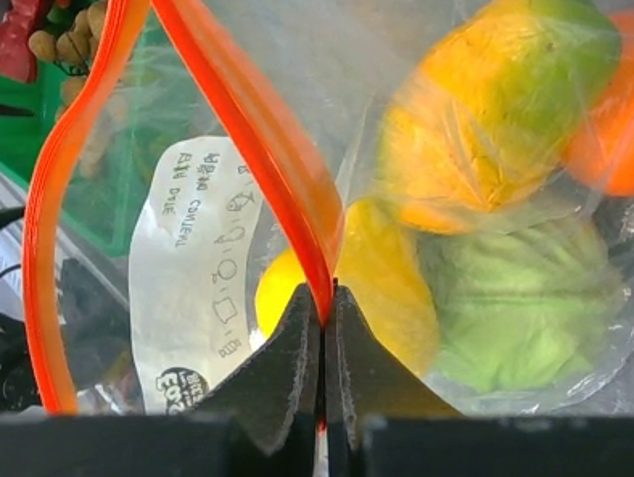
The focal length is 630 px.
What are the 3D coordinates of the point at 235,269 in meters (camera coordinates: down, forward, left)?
(0.012, 0.240, 0.030)

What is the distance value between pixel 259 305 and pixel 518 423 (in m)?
0.208

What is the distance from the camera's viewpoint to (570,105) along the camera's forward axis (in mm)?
226

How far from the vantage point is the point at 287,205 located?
0.126 m

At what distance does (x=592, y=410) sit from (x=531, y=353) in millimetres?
99

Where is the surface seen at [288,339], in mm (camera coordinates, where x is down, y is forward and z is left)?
(17, 108, 5)

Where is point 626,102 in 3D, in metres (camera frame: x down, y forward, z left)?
(-0.050, 0.225, -0.114)

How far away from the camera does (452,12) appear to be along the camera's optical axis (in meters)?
0.325

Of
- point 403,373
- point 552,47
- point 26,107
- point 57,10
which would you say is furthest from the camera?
point 26,107

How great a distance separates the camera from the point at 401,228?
0.254 m

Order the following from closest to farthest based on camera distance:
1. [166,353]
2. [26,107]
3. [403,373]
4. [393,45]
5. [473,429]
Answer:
[473,429]
[403,373]
[166,353]
[393,45]
[26,107]

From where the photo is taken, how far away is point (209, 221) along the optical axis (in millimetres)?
234

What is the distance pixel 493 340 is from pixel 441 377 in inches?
1.05

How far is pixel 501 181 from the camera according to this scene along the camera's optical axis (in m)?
0.233

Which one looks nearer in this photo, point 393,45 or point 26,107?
point 393,45

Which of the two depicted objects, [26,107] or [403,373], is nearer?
[403,373]

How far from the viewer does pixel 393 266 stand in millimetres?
248

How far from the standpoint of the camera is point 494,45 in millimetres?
223

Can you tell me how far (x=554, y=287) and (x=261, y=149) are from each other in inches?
6.81

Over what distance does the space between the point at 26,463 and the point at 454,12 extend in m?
0.330

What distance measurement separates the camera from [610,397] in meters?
0.323

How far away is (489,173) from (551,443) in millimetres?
208
